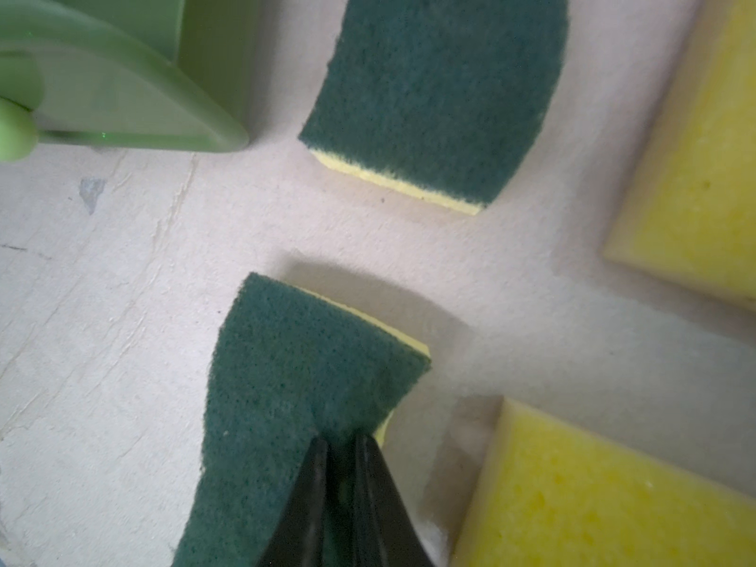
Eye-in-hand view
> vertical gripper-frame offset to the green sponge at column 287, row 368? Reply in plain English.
About 1.7 centimetres up.
